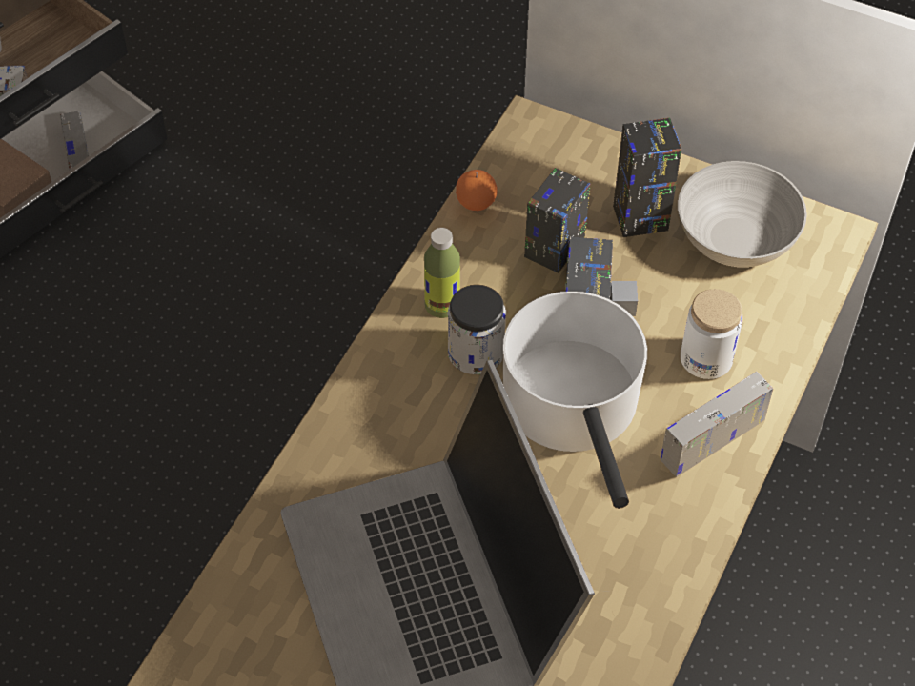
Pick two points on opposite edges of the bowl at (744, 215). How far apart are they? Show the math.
True size: about 18.2 cm
Edge pixels: (699, 170), (782, 253)
Size in the image = sqrt((782 - 699)^2 + (253 - 170)^2) = 117 px
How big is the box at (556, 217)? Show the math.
True size: about 14.7 cm
Edge pixels: (537, 262), (575, 177)
Size in the image = sqrt((575 - 537)^2 + (262 - 177)^2) = 93 px
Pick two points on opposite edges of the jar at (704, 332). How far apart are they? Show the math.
True size: about 7.5 cm
Edge pixels: (685, 328), (737, 339)
Size in the image = sqrt((737 - 685)^2 + (339 - 328)^2) = 53 px
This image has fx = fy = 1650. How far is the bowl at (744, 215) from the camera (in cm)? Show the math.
Depth = focal length * true size / size in the image = 1650 * 18.2 / 117 = 256.7 cm
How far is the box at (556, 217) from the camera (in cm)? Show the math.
Depth = focal length * true size / size in the image = 1650 * 14.7 / 93 = 260.8 cm
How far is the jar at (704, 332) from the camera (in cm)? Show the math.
Depth = focal length * true size / size in the image = 1650 * 7.5 / 53 = 233.5 cm
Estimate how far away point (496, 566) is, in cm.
218.3
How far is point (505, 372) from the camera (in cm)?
230.5
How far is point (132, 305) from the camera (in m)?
3.433
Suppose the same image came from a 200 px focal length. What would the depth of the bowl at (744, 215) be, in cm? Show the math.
Depth = focal length * true size / size in the image = 200 * 18.2 / 117 = 31.1 cm
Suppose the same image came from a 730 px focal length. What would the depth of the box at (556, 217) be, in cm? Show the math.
Depth = focal length * true size / size in the image = 730 * 14.7 / 93 = 115.4 cm
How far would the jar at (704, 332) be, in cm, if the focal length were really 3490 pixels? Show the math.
Depth = focal length * true size / size in the image = 3490 * 7.5 / 53 = 493.9 cm
